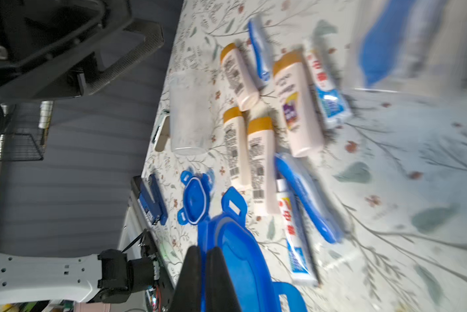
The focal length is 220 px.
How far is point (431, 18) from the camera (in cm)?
18.8
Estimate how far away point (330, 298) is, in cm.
22.4
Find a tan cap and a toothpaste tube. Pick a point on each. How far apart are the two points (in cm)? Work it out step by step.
Tan cap: at (260, 124), depth ≈ 30.5 cm
Toothpaste tube: at (333, 103), depth ≈ 23.3 cm
Offset across the image ≈ 6.2 cm
Depth offset = 30.5 - 23.3 = 7.2 cm
Distance = √(offset across the image² + depth offset²) = √(6.2² + 7.2²) = 9.5 cm
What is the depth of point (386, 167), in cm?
20.1
